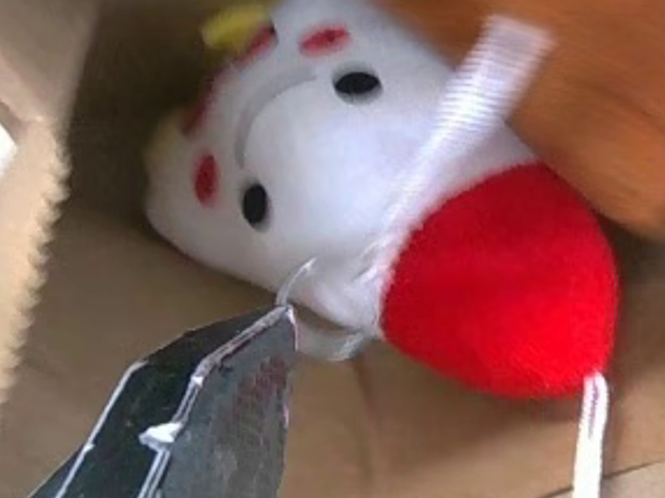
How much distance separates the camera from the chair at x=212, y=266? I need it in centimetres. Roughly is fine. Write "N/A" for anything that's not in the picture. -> N/A
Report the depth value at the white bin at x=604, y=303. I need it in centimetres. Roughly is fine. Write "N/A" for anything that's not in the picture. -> N/A
